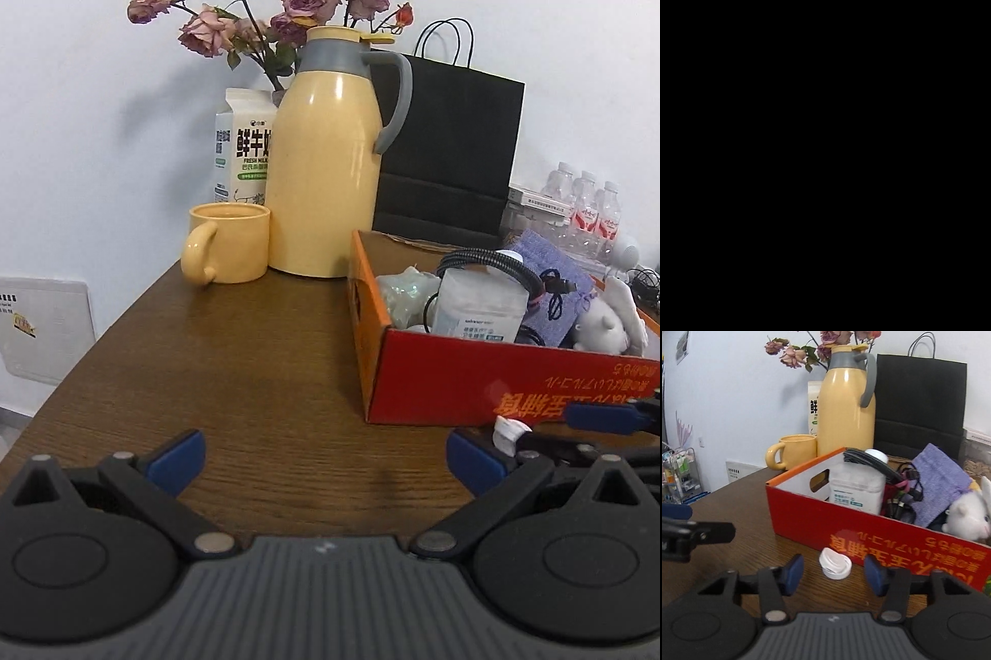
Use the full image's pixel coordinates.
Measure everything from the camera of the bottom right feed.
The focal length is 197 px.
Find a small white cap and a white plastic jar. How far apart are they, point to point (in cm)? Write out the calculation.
Small white cap: at (835, 563), depth: about 18.9 cm
White plastic jar: at (856, 490), depth: about 22.7 cm
Difference in the image plane: about 8.0 cm
Depth difference = 22.7 - 18.9 = 3.8 cm
Total distance = sqrt(difference in the image plane^2 + depth difference^2) = sqrt(8.0^2 + 3.8^2) = 8.9 cm
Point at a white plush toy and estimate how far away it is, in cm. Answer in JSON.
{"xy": [969, 516], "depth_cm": 17.7}
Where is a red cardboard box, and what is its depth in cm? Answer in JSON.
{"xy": [860, 532], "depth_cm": 18.3}
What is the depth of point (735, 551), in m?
0.222
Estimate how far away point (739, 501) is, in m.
0.335
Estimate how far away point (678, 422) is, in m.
1.344
